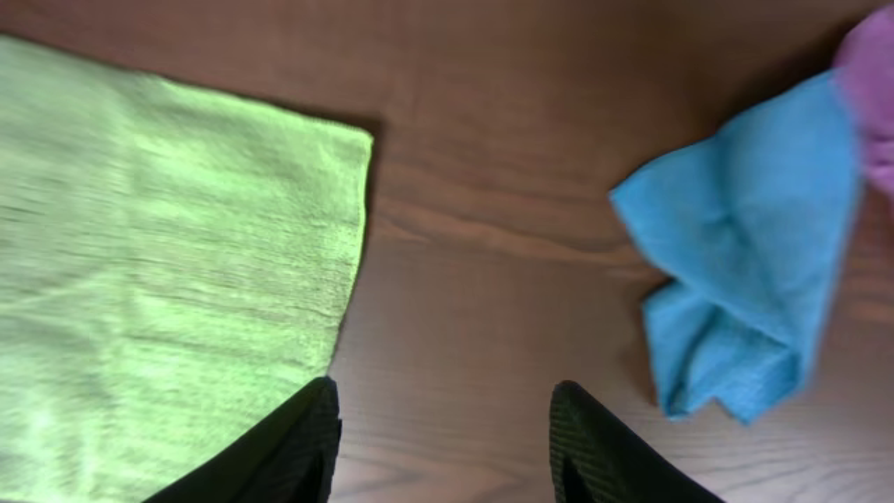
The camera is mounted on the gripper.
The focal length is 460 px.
<question>How should the jaws travel relative to themselves to get to the purple cloth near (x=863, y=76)? Use centimetres.</question>
<answer>Right by 30.1 centimeters, then up by 5.0 centimeters, then forward by 27.7 centimeters</answer>
